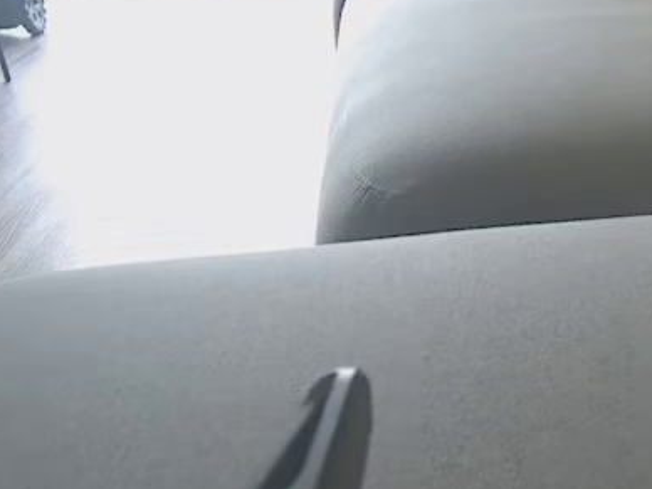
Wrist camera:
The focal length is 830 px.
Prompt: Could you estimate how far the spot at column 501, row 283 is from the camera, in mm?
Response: The camera is 393 millimeters from the spot at column 501, row 283.

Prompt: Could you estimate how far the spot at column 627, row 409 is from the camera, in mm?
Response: The camera is 291 millimeters from the spot at column 627, row 409.

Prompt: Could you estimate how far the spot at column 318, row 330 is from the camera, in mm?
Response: The camera is 386 millimeters from the spot at column 318, row 330.

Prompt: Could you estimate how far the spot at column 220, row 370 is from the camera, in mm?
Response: The camera is 369 millimeters from the spot at column 220, row 370.

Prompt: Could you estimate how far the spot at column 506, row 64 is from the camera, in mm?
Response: The camera is 799 millimeters from the spot at column 506, row 64.

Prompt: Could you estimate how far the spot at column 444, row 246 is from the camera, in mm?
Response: The camera is 449 millimeters from the spot at column 444, row 246.

